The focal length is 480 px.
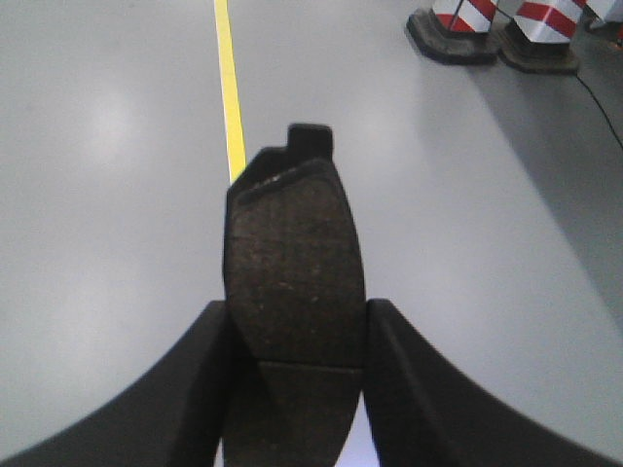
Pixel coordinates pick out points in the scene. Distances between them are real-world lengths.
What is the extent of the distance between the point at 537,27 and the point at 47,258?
6.756 feet

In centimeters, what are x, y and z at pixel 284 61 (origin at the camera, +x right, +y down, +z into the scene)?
(-5.5, -59.5, 189.4)

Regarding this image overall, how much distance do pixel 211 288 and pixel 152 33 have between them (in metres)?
1.18

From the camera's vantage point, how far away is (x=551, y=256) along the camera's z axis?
1.46 metres

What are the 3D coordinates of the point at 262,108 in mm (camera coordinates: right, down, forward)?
(-129, -368, 1696)

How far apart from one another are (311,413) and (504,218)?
1.54m

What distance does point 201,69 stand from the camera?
177.9 centimetres

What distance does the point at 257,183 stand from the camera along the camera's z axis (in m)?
0.14

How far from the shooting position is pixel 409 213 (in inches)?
58.39

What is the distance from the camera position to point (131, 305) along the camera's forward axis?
1162 mm

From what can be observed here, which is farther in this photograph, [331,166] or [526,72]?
[526,72]

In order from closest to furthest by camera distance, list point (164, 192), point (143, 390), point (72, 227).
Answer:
point (143, 390) < point (72, 227) < point (164, 192)

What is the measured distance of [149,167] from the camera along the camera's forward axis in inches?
56.86

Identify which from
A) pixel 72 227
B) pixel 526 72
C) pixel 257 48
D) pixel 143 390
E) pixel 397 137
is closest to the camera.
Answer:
pixel 143 390

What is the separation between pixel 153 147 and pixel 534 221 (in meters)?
1.23

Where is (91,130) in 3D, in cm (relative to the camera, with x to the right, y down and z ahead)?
(-64.6, -25.5, 151.0)

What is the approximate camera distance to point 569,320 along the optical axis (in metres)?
1.32

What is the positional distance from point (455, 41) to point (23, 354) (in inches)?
75.78

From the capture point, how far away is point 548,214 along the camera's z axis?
1.57 meters

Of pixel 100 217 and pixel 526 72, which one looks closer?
pixel 100 217

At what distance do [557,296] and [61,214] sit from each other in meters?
1.39

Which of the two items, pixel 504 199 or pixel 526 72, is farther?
pixel 526 72

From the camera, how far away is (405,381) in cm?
9.6
